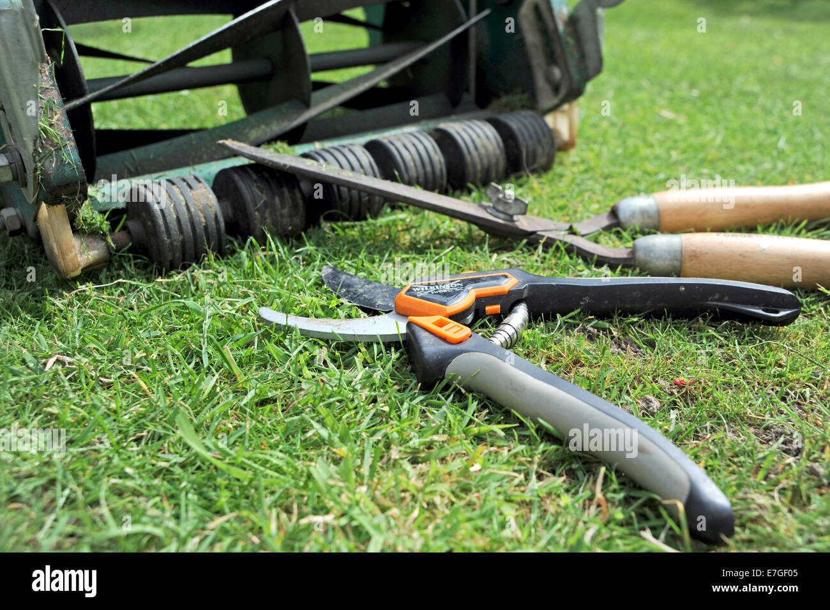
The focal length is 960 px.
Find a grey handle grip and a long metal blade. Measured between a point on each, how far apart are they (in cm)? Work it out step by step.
Grey handle grip: at (602, 419), depth ≈ 32.4 cm
Long metal blade: at (396, 193), depth ≈ 46.8 cm
Difference in the image plane ≈ 11.8 cm
Depth difference = 46.8 - 32.4 = 14.4 cm
Total distance = √(difference in the image plane² + depth difference²) = √(11.8² + 14.4²) = 18.6 cm
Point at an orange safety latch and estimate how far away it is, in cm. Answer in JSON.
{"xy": [442, 327], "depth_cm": 36.6}
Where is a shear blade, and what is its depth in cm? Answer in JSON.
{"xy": [343, 327], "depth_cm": 38.3}
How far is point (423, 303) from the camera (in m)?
0.38
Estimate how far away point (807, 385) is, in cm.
38.6
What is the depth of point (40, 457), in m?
0.33
